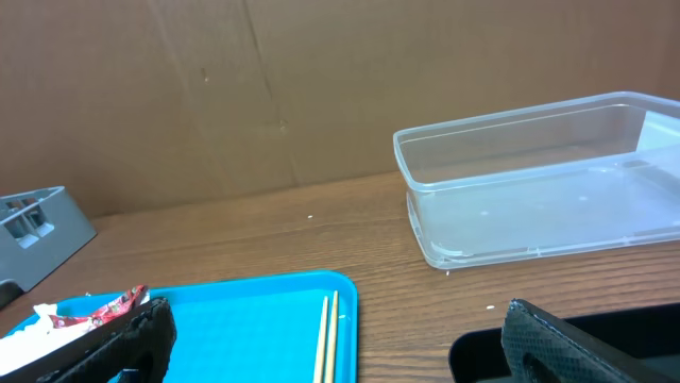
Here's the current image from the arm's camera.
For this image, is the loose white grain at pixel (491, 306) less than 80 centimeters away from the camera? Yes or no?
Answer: Yes.
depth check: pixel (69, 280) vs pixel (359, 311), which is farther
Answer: Pixel (69, 280).
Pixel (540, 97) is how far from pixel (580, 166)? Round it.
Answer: 30 centimeters.
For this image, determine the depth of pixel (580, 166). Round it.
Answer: 31 centimeters.
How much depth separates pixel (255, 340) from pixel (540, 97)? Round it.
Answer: 22 centimeters.
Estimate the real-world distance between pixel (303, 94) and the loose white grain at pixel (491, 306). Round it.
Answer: 42 centimeters.
